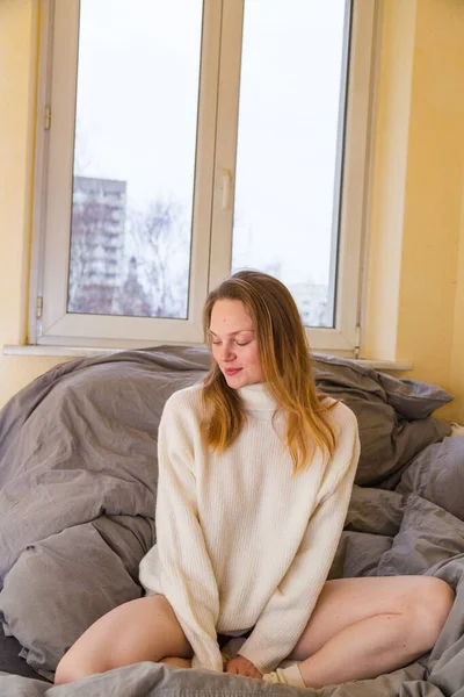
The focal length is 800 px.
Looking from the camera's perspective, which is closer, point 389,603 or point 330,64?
point 389,603

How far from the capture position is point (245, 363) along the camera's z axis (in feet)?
4.85

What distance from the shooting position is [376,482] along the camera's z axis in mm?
2320

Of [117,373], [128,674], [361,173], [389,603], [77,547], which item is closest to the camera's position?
[128,674]

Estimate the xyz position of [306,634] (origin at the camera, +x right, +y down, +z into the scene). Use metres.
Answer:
(0.13, 0.50, 1.39)

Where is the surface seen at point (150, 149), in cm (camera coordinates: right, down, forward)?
(-29, -69, 278)

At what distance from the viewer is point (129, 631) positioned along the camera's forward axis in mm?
1273

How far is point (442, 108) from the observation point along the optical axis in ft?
9.52

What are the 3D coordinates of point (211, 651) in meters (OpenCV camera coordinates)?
(-0.03, 0.50, 1.31)

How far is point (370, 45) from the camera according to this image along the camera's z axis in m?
3.01

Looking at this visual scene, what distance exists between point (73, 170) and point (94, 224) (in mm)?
193

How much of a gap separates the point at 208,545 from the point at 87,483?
53 cm

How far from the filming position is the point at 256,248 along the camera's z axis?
2.94 m

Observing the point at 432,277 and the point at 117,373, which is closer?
the point at 117,373

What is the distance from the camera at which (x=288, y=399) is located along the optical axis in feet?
4.84

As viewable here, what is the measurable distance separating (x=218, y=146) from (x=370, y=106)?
2.11ft

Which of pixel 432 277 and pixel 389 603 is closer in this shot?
pixel 389 603

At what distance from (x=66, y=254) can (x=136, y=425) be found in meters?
0.81

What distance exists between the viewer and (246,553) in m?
1.43

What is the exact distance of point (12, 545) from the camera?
175 centimetres

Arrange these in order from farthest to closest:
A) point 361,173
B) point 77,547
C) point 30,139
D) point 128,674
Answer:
point 361,173
point 30,139
point 77,547
point 128,674

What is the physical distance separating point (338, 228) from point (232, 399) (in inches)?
66.1

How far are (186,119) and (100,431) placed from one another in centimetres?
129
